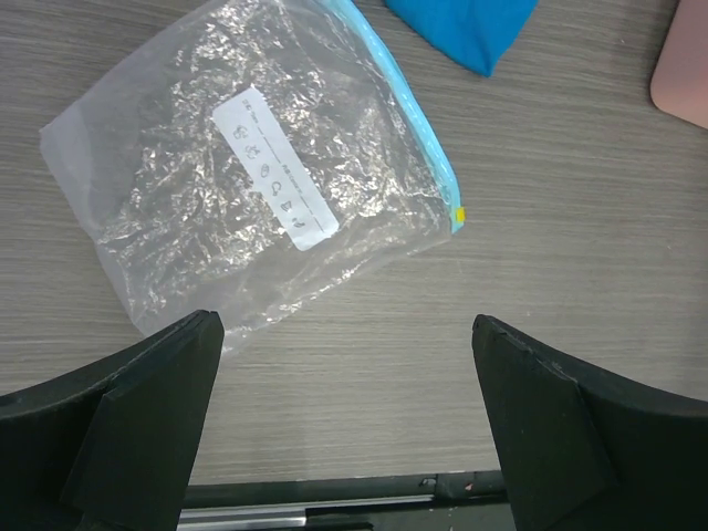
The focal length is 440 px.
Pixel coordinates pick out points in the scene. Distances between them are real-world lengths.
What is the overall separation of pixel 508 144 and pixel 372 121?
0.127m

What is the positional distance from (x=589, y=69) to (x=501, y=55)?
0.289 feet

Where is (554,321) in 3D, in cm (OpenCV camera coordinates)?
(20.1, 5.4, 43.6)

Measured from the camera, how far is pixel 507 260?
412 millimetres

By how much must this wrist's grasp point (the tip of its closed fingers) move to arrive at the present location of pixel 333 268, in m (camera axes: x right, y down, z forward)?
(-0.015, -0.018, 0.230)

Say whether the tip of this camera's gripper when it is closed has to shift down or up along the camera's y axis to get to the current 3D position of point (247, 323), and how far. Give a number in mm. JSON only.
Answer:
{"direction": "down", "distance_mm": 30}

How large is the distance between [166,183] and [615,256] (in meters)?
0.426

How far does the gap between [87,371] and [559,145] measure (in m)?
0.415

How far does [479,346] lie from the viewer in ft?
0.461

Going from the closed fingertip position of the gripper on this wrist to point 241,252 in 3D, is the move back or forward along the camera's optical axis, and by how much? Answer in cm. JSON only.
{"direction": "forward", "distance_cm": 21.2}

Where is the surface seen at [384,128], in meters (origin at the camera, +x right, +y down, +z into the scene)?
(0.025, -0.117, 0.365)

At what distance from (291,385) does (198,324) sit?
27.5cm

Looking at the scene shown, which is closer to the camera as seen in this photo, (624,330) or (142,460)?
(142,460)

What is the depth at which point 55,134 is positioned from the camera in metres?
0.318

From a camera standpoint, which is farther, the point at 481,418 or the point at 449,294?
the point at 481,418

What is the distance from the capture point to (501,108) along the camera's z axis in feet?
1.253

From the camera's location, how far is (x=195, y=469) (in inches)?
15.42

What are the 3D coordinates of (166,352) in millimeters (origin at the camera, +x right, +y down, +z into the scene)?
(-47, 21, 109)

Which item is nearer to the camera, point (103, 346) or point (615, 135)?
point (103, 346)

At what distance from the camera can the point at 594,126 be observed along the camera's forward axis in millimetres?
403

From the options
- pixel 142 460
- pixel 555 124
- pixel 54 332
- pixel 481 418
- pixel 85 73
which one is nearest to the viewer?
pixel 142 460

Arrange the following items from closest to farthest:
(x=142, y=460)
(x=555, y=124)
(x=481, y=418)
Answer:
(x=142, y=460)
(x=555, y=124)
(x=481, y=418)

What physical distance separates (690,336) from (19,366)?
0.655 metres

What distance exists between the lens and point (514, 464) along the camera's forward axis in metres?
0.112

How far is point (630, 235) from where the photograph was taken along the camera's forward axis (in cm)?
43.4

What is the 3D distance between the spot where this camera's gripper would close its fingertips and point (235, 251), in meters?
0.234

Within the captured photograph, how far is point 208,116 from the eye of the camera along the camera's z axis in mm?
336
